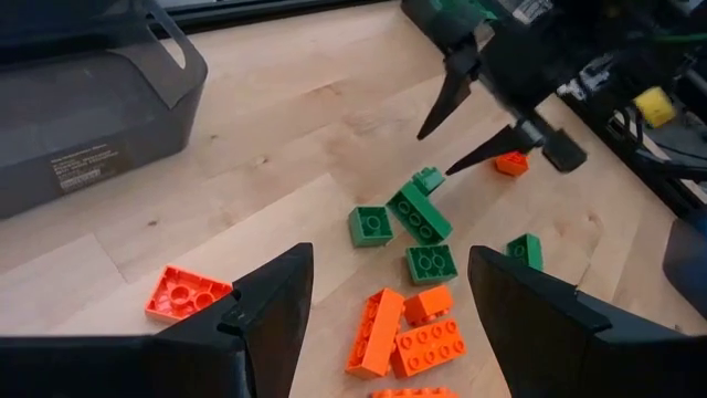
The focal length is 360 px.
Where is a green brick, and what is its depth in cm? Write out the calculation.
Pixel: (421, 217)
Edge pixels: (399, 192), (441, 241)
Span in the image = √((441 − 399)² + (241 − 192)²) = 65 px
Physical span ≈ 6.3 cm
Distance from the camera = focal length × physical span ÷ span in the image = 360 × 6.3 ÷ 65 = 34.9 cm
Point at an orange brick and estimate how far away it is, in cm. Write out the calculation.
Pixel: (428, 305)
Edge pixels: (405, 316), (451, 295)
Span in the image = √((451 − 405)² + (316 − 295)²) = 51 px
Physical span ≈ 4.4 cm
Distance from the camera = focal length × physical span ÷ span in the image = 360 × 4.4 ÷ 51 = 31.1 cm
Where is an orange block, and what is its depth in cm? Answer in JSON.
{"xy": [373, 346], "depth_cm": 26.4}
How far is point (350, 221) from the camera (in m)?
0.34
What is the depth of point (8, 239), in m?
0.23
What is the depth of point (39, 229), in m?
0.24
